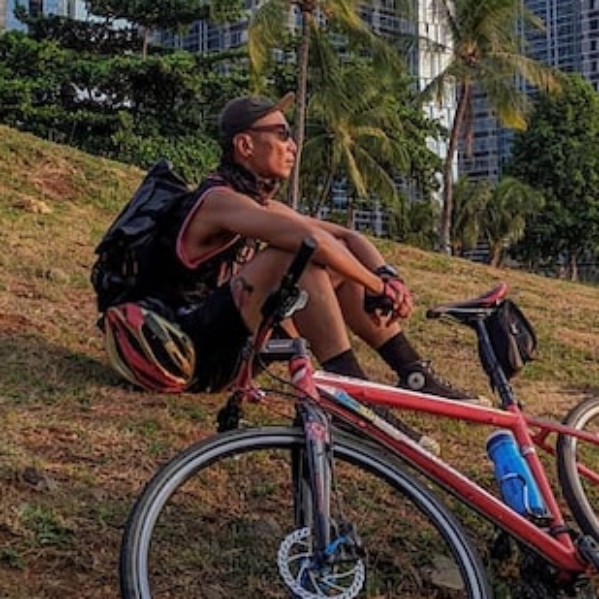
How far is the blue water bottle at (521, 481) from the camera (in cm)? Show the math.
Edges: (496, 432), (531, 518)
True span ≈ 31.4 cm
Span in pixels = √((531 − 496)² + (518 − 432)²) = 93 px
Focal length ≈ 1040 px
Depth = focal length × true span ÷ span in pixels = 1040 × 31.4 ÷ 93 = 351.1 cm
